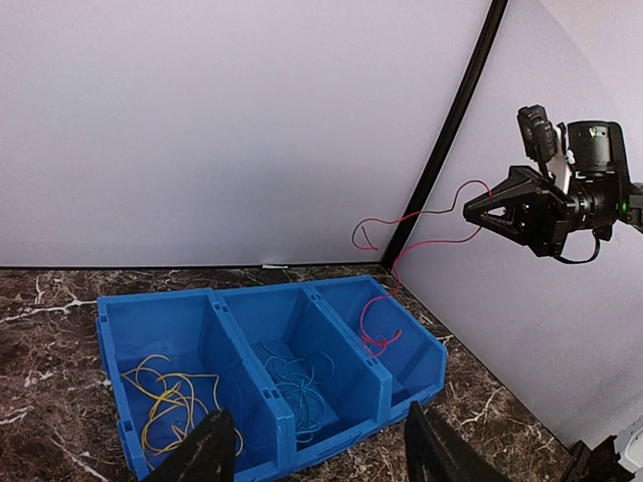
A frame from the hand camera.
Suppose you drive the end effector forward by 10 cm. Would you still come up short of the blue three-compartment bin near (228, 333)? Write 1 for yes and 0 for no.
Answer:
1
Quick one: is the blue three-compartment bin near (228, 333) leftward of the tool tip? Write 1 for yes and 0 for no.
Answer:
1
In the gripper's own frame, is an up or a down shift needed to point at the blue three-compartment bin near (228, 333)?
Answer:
down
